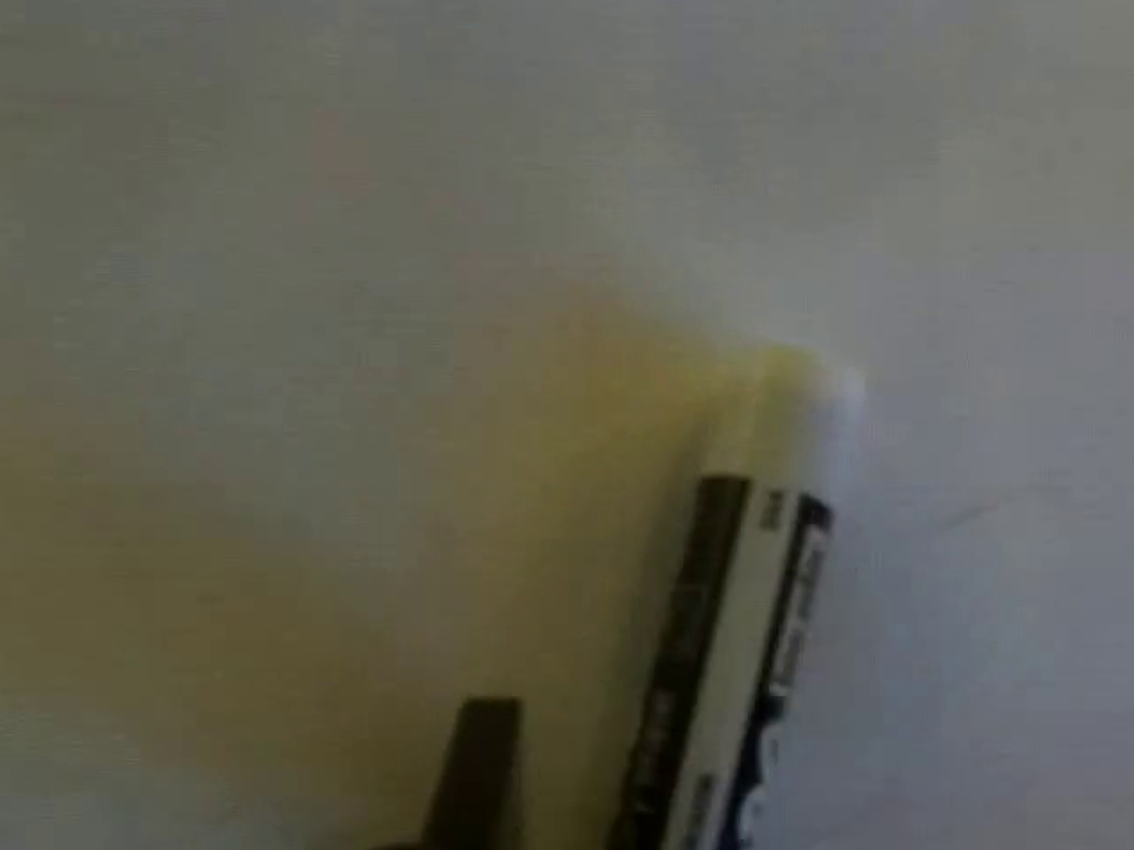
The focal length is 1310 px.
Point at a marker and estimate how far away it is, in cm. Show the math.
Position in the image: (702, 761)
Edge pixels: (660, 645), (792, 678)
Apparent size = √((792 - 660)² + (678 - 645)²) = 136 px
Real size ≈ 1.8 cm
Distance = focal length · real size / apparent size = 1310 · 1.8 / 136 = 17.3 cm
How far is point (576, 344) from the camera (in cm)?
17.4
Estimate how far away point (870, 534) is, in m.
0.182
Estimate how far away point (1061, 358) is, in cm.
19.1
